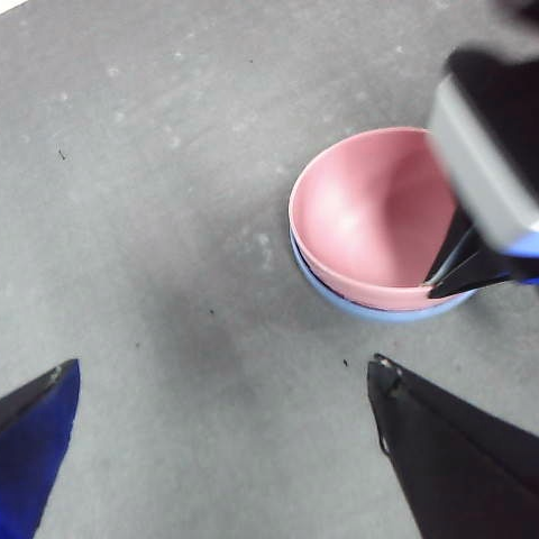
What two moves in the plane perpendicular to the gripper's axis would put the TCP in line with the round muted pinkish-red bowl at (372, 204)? right: 5.1 inches, down: 1.2 inches
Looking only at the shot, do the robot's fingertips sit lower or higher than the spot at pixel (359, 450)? higher
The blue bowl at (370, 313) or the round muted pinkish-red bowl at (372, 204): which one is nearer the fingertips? the blue bowl
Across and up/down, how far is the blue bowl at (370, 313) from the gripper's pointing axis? right: 4.5 inches, down: 4.1 inches
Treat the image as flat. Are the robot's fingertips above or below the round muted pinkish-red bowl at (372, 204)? below
